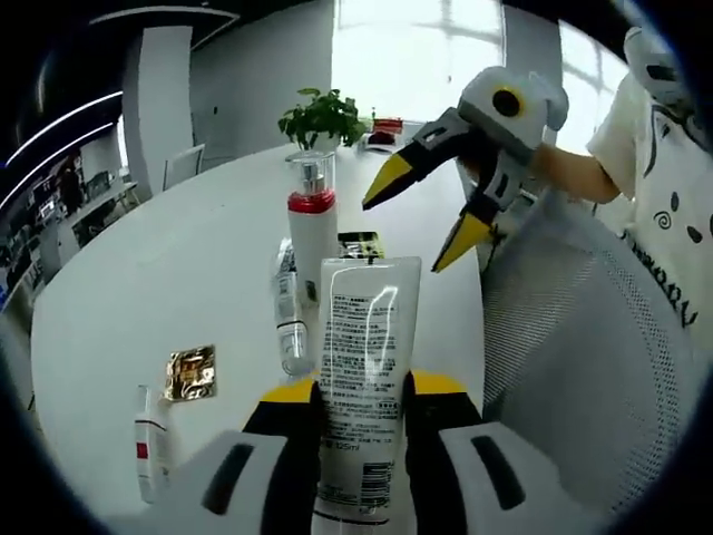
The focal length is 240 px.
**Question:** Along the viewing direction, how far away is the point at [267, 94]?
**Answer:** 204.6 centimetres

**Question:** In this picture, how far from the camera is the point at [306, 314]?
**Answer:** 25.6 centimetres

**Question:** In this picture, how far from the camera is the point at [255, 390]?
**Answer:** 17.7 centimetres

**Question:** Is the point at [482, 337] nearer than 10 centimetres to the camera or not? (Y/N)
**Answer:** N

**Question:** Of the point at [303, 231] and the point at [393, 352], which has the smaller depth?
**Answer:** the point at [393, 352]

**Question:** Please give distance of the point at [267, 94] from the point at [211, 379].
**Answer:** 298.8 centimetres

**Question:** What depth does the camera see the point at [211, 379] at?
**Answer:** 17.6 centimetres

**Question:** What's the distance between the point at [393, 352] and the point at [306, 314]?
**Answer:** 17.0 centimetres

